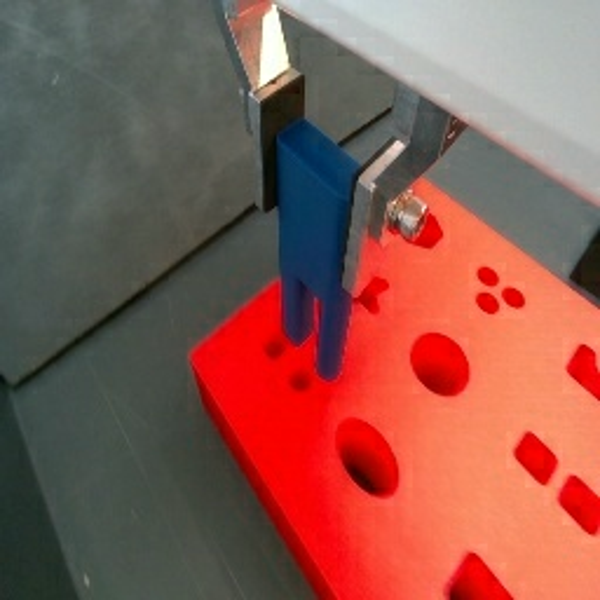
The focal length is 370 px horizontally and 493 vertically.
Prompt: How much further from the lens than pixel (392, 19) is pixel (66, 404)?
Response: 200 mm

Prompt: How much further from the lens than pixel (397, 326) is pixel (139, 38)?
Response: 71 mm

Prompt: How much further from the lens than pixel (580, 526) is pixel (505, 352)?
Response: 37 mm

